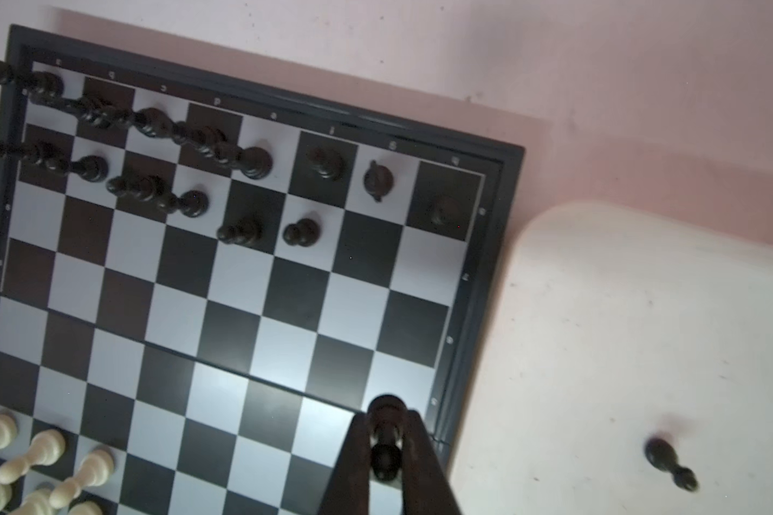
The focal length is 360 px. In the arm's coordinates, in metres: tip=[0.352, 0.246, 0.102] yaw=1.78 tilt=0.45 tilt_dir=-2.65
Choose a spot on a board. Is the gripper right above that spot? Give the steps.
Board: pixel (197, 354)
Going straight down, the gripper lands at: (400, 338)
Error right in the image ~ -0.097 m
Error up in the image ~ -0.011 m
Image right, in the arm's axes = (cos(yaw), sin(yaw)) = (cos(1.78), sin(1.78)) = (-0.208, 0.978)
Image up, in the arm's axes = (-sin(yaw), cos(yaw)) = (-0.978, -0.208)
Move = error right * image right + error up * image up = -0.097 * (-0.208, 0.978) + (-0.011) * (-0.978, -0.208) = (0.031, -0.093) m
Target = tip + move = (0.352, 0.246) + (0.031, -0.093) = (0.383, 0.153) m
Distance to move = sqrt(0.031**2 + (-0.093)**2) = 0.098 m
Lined up (within 0.02 m)? 0.098 >= 0.02, so no
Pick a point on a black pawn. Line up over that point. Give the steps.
Black pawn: pixel (301, 233)
Going straight down, the gripper lands at: (400, 338)
Error right in the image ~ -0.041 m
Error up in the image ~ 0.044 m
Image right, in the arm's axes = (cos(yaw), sin(yaw)) = (cos(1.78), sin(1.78)) = (-0.208, 0.978)
Image up, in the arm's axes = (-sin(yaw), cos(yaw)) = (-0.978, -0.208)
Move = error right * image right + error up * image up = -0.041 * (-0.208, 0.978) + 0.044 * (-0.978, -0.208) = (-0.035, -0.049) m
Target = tip + move = (0.352, 0.246) + (-0.035, -0.049) = (0.317, 0.197) m
Distance to move = sqrt((-0.035)**2 + (-0.049)**2) = 0.060 m
Already lined up (within 0.02 m)? 0.060 >= 0.02, so no
